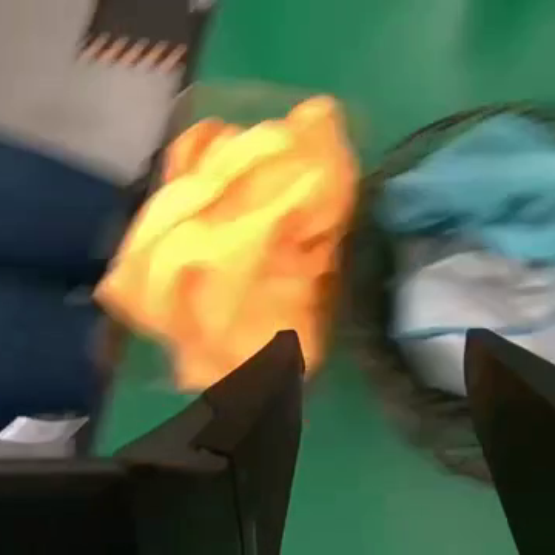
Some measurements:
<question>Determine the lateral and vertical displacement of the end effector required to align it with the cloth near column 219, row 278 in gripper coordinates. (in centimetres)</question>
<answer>8.6 centimetres left and 6.0 centimetres down</answer>
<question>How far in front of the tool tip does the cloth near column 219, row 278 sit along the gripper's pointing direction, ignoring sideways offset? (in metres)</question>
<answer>0.213 metres</answer>
